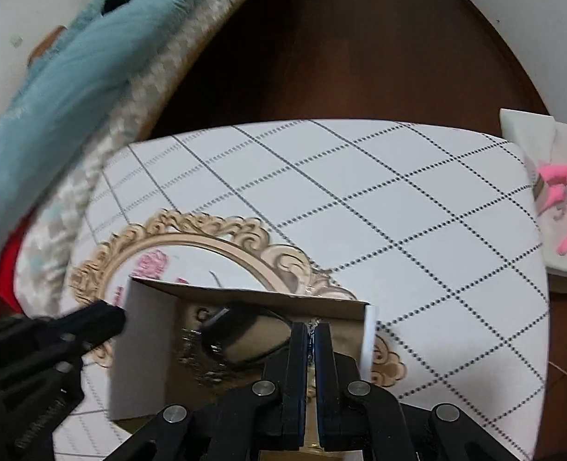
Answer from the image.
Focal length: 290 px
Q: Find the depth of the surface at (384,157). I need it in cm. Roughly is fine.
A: 26 centimetres
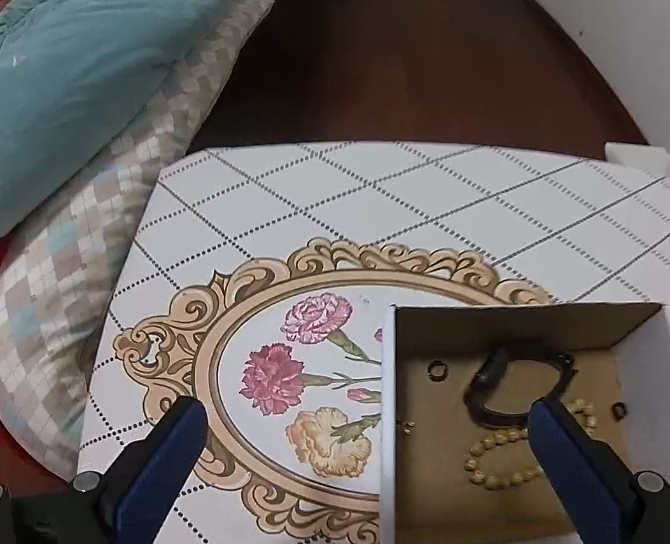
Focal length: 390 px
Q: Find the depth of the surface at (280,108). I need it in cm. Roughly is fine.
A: 113 centimetres
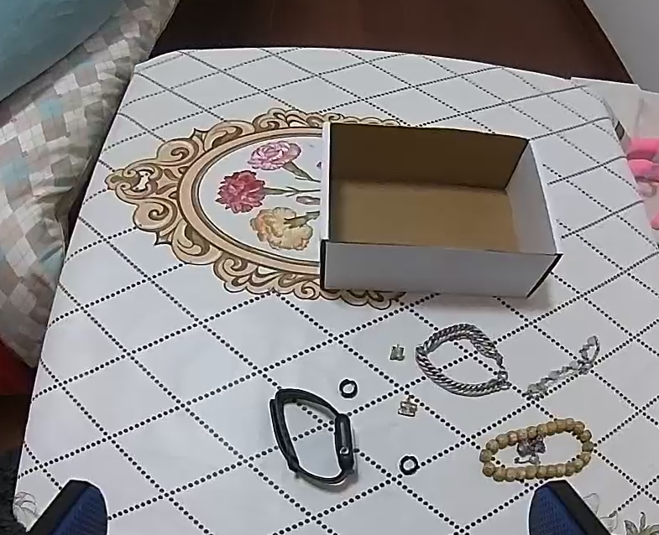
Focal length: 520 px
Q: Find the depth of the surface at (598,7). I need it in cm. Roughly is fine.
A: 133 centimetres
